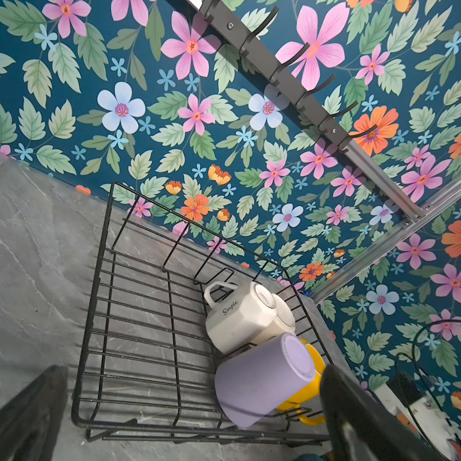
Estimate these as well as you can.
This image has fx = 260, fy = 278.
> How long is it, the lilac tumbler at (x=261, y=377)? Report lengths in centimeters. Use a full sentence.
Lengthwise, the lilac tumbler at (x=261, y=377) comes in at around 14.4 cm.
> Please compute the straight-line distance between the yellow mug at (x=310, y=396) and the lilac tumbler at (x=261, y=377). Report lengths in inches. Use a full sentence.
The 3D distance between the yellow mug at (x=310, y=396) and the lilac tumbler at (x=261, y=377) comes to 5.2 in.
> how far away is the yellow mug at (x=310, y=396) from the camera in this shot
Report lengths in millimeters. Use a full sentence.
The estimated depth of the yellow mug at (x=310, y=396) from the camera is 405 mm.
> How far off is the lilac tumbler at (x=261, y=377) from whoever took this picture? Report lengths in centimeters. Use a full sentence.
In this image, the depth of the lilac tumbler at (x=261, y=377) is roughly 33.9 cm.
